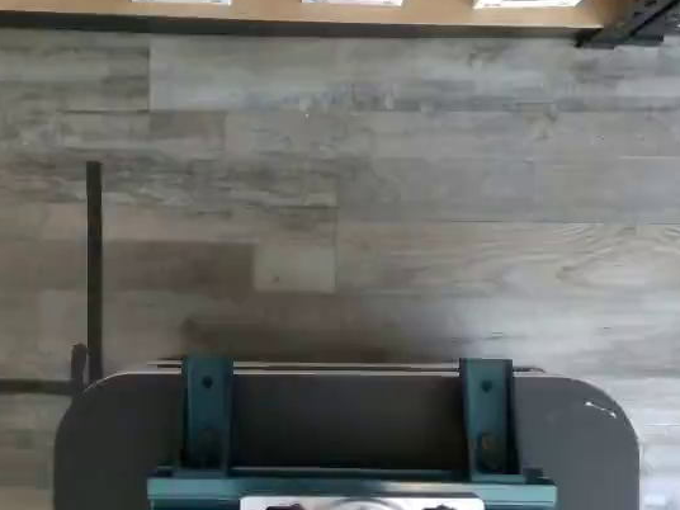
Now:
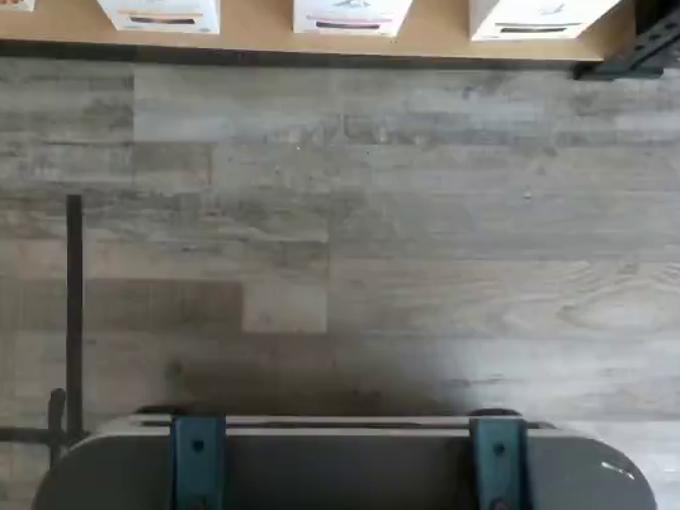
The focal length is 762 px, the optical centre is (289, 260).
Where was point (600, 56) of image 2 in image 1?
[600, 23]
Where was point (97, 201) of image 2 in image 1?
[115, 166]
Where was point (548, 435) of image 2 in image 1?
[534, 376]
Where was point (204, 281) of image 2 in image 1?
[217, 242]
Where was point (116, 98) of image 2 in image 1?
[133, 68]
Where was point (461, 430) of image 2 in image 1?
[452, 372]
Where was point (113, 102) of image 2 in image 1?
[131, 72]
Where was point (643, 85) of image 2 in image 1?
[643, 52]
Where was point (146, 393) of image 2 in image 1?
[163, 349]
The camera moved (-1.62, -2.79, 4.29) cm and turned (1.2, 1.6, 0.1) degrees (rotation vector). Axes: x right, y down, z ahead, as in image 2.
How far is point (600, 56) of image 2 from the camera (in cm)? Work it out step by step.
In image 1: (600, 23)
Lens distortion: small
With the camera's turn undone = (600, 23) rotated by (-1.2, -1.6, -0.1) degrees = (573, 42)
Parallax in x = 573 − 600 = -27 px
Pixels from centre = 573 − 289 = 284 px
Depth = (focal length × move right − pixels from centre × move ahead) ÷ parallax = (762 × (-1.62) − 284 × 4.29) ÷ (-27) = (-1234.44 − 1218.36) ÷ (-27) = -2452.8 ÷ (-27) = 90.8 cm
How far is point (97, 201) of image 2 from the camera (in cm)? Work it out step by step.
In image 1: (115, 166)
Lens distortion: small
With the camera's turn undone = (115, 166) rotated by (-1.2, -1.6, -0.1) degrees = (93, 182)
Parallax in y = 182 − 201 = -19 px
Pixels from centre = 182 − 260 = -78 px
Depth = (focal length × move down − pixels from centre × move ahead) ÷ parallax = (762 × (-2.79) − (-78) × 4.29) ÷ (-19) = (-2125.98 − (-334.62)) ÷ (-19) = -1791.36 ÷ (-19) = 94.3 cm
